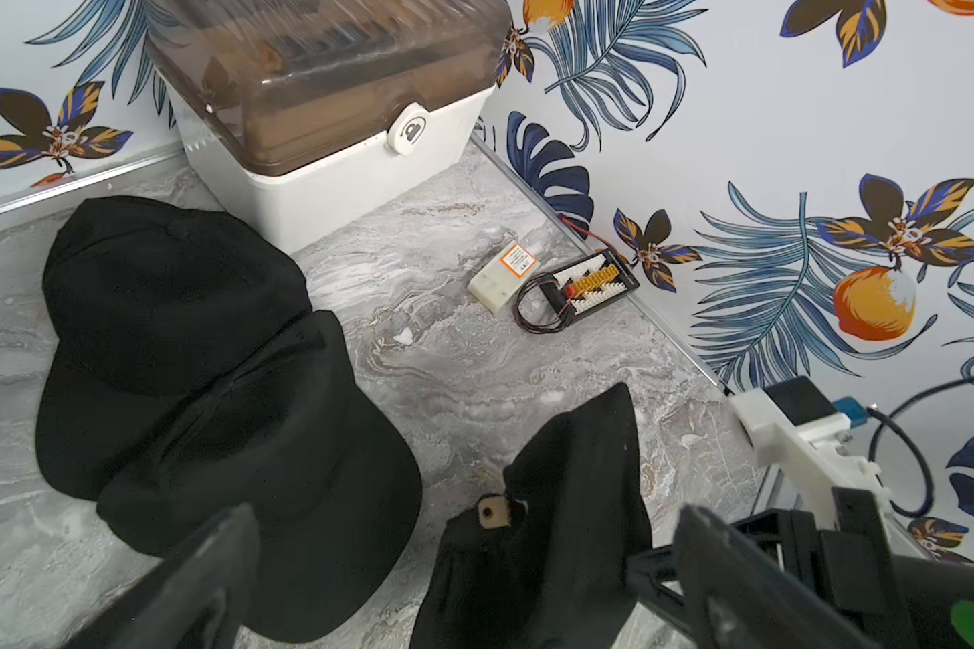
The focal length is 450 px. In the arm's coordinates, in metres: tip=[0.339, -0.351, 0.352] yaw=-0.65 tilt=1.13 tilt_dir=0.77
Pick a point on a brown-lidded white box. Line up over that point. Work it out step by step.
Brown-lidded white box: at (322, 76)
Going straight down, the gripper lands at: (335, 609)
Offset right in the image ≈ -0.083 m
Offset up in the image ≈ 0.324 m
Image right, in the arm's axes = (cos(yaw), sin(yaw)) = (cos(-0.65), sin(-0.65)) = (0.796, -0.605)
Image up, in the arm's axes = (-sin(yaw), cos(yaw)) = (0.605, 0.796)
Move = offset right · image right + offset up · image up = -0.083 · (0.796, -0.605) + 0.324 · (0.605, 0.796) = (0.130, 0.308) m
Target = tip + move = (0.339, -0.351) + (0.130, 0.308) = (0.469, -0.043) m
Distance to move = √(0.130² + 0.308²) = 0.334 m
Lined up to begin with (within 0.02 m)? 0.334 ≥ 0.02, so no
